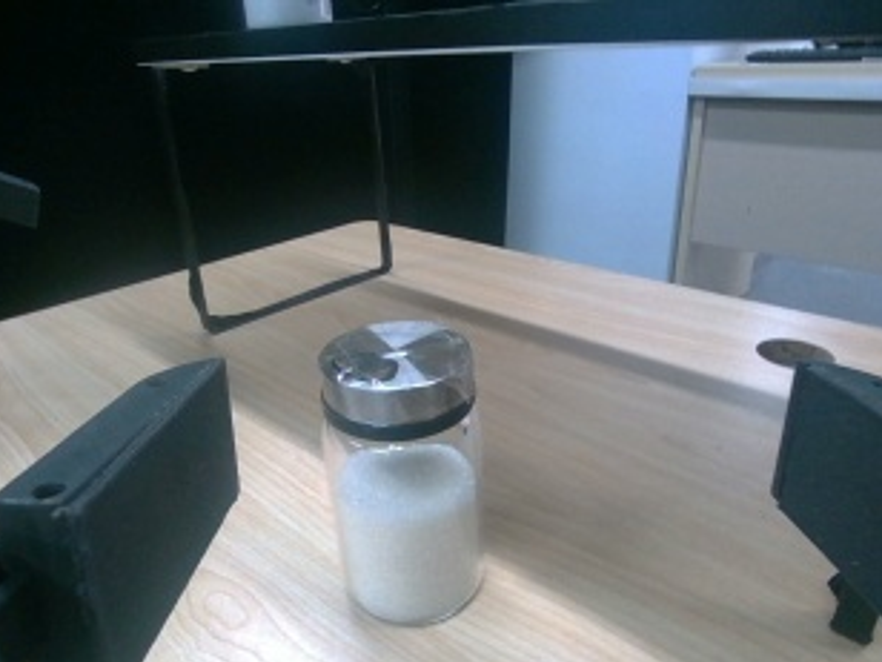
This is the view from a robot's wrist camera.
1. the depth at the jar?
28.8 cm
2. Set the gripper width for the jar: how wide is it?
7.4 cm
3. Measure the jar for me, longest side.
15.4 cm
